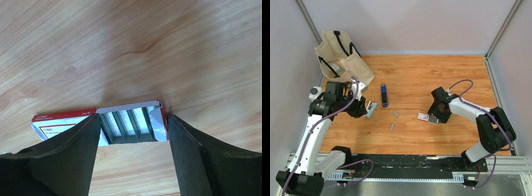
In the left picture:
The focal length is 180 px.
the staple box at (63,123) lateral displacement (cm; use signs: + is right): -6.0
